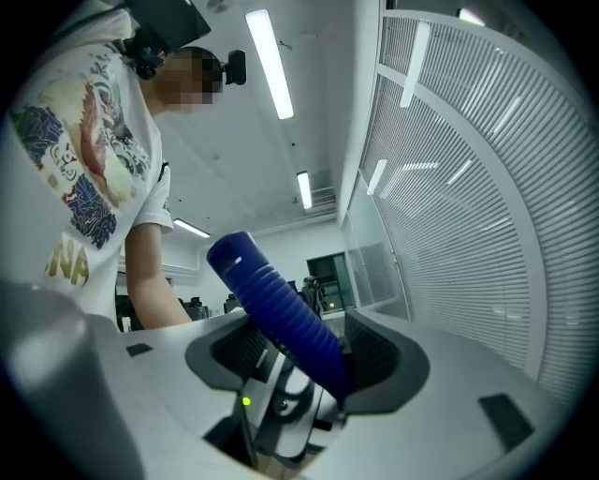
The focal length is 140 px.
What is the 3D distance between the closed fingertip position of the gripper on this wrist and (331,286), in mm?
4632

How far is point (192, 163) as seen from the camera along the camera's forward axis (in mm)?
2273

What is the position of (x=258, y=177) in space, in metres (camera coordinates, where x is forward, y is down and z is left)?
(3.247, -1.551, 1.102)

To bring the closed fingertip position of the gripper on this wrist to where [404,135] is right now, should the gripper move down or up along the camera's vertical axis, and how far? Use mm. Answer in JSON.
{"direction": "up", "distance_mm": 866}

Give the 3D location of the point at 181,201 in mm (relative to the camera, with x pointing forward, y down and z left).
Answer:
(3063, -1065, 3317)

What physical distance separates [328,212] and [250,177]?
2508 mm

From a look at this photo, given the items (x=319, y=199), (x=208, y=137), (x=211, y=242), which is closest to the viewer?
(x=208, y=137)

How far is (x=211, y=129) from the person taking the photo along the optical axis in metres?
1.847

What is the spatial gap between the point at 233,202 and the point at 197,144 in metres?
1.954

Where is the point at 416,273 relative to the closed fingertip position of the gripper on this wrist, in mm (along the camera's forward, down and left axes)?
(1021, 262, -1086)

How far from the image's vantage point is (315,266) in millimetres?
4573

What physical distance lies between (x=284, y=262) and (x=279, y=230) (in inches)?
41.66

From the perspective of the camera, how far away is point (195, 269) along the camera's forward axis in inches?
176.07

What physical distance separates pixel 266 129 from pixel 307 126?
2.687ft

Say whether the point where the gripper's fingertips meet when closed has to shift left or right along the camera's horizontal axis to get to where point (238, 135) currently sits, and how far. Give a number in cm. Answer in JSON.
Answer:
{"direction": "left", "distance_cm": 119.7}

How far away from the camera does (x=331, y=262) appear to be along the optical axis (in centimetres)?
454.1

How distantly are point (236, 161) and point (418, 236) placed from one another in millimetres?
3363

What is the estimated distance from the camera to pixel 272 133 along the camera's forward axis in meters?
2.316

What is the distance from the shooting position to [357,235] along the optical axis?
286.0cm

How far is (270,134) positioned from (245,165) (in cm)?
90.5

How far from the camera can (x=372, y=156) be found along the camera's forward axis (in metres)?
1.397

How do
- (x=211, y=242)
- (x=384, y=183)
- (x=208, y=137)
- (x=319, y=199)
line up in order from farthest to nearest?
(x=211, y=242) → (x=319, y=199) → (x=208, y=137) → (x=384, y=183)

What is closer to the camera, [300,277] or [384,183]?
[384,183]

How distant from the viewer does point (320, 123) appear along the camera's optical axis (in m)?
2.349

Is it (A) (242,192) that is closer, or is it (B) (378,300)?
(B) (378,300)

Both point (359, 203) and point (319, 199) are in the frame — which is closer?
point (359, 203)

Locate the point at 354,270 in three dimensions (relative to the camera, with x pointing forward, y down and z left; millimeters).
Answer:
(3711, 827, -1397)
